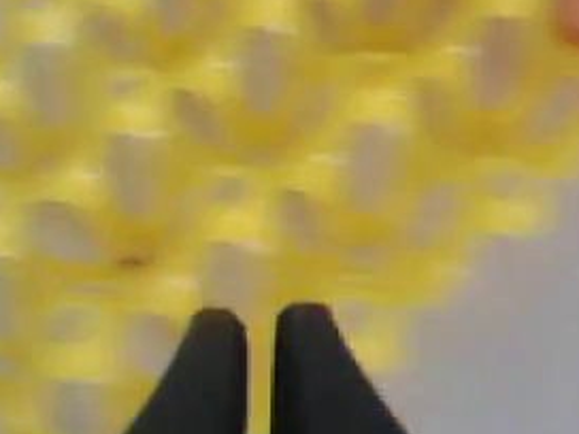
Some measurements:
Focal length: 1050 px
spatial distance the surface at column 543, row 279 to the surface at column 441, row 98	57 mm
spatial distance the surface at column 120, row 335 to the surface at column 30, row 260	38 mm
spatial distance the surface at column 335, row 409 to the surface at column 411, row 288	195 mm
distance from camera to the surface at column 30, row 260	296 mm
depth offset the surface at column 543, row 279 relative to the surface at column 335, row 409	198 mm
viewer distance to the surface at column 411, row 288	288 mm
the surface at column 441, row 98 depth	293 mm
